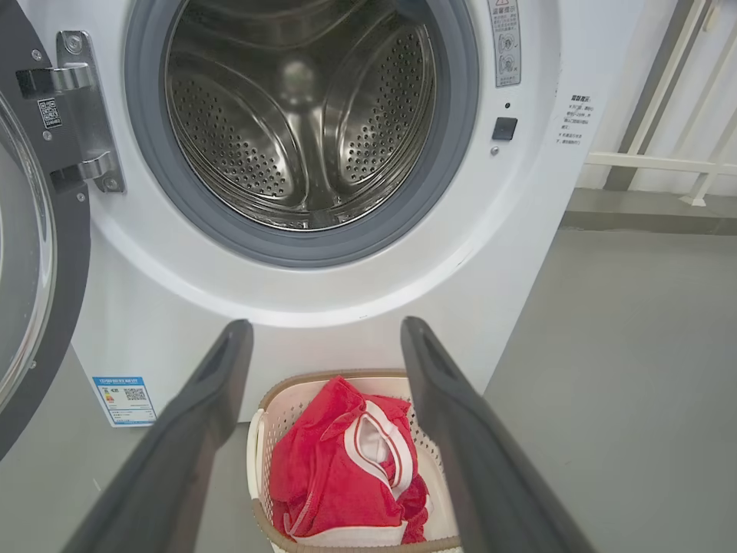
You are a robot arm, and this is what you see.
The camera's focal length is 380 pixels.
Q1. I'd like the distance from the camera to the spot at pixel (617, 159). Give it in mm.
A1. I'd estimate 1442 mm.

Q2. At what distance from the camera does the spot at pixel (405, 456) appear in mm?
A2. Roughly 491 mm from the viewpoint.

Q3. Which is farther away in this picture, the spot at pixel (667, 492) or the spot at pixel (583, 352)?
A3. The spot at pixel (583, 352) is the farther one.

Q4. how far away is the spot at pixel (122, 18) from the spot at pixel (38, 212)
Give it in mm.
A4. Estimated: 185 mm.

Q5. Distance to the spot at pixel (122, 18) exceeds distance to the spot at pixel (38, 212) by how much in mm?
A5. My estimate is 49 mm.

